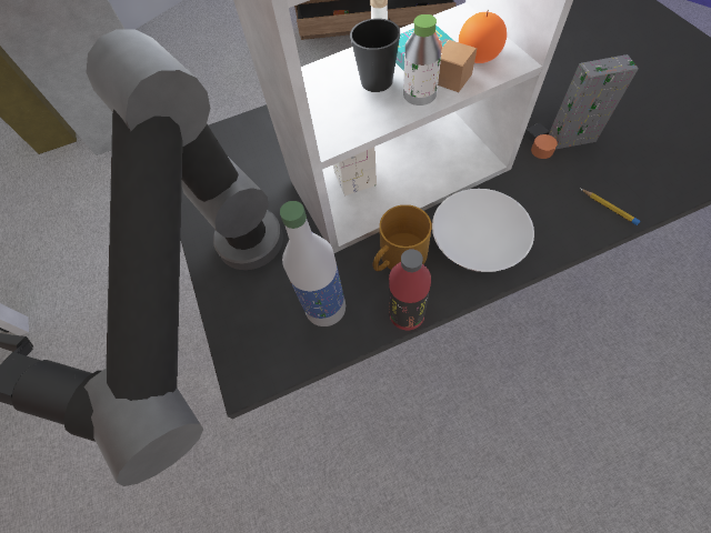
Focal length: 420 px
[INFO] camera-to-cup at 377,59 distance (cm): 61.5
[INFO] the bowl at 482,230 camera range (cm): 82.8
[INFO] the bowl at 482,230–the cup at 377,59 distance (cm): 38.3
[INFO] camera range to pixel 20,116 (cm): 204.5
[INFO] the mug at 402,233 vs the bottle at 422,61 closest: bottle
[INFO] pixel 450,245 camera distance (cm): 81.0
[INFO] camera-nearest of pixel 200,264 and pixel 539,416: pixel 200,264
